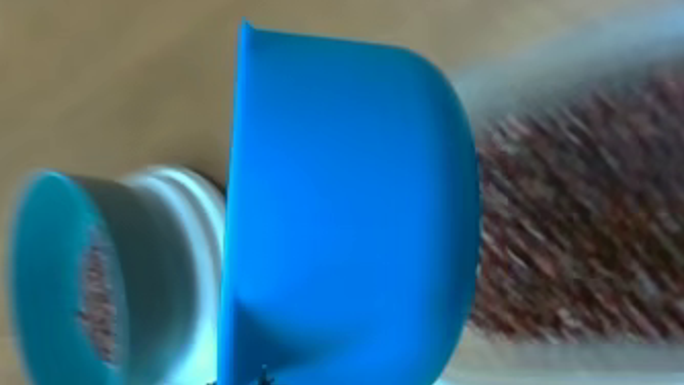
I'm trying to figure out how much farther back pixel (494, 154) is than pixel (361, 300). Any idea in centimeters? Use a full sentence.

Measured from the camera, pixel (494, 154) sits behind pixel (361, 300) by 18.9 cm.

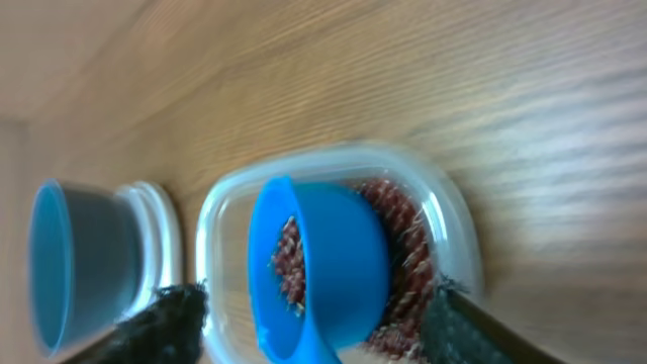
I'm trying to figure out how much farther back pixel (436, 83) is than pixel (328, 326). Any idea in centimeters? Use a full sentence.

Measured from the camera, pixel (436, 83) sits behind pixel (328, 326) by 6.5 cm.

